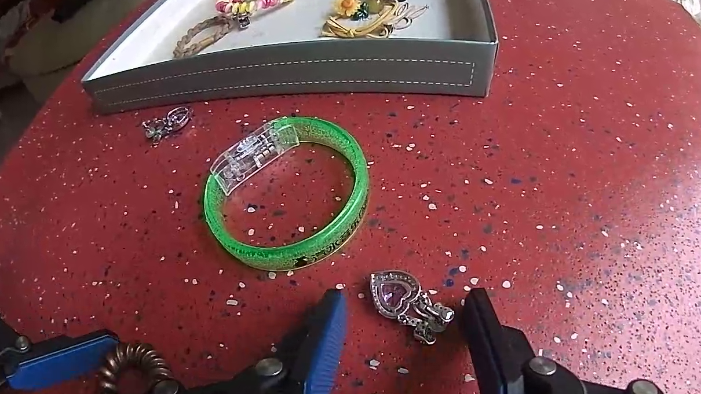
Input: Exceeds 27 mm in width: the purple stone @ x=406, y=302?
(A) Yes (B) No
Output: B
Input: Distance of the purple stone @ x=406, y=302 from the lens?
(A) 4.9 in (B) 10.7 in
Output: A
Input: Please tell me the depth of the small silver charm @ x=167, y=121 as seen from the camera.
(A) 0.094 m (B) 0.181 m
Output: B
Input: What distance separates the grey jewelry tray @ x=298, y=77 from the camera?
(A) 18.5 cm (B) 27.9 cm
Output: A
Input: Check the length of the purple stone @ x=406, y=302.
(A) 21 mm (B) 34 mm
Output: B
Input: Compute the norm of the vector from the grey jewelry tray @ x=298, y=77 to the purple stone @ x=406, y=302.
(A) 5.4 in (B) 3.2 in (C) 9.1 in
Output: A
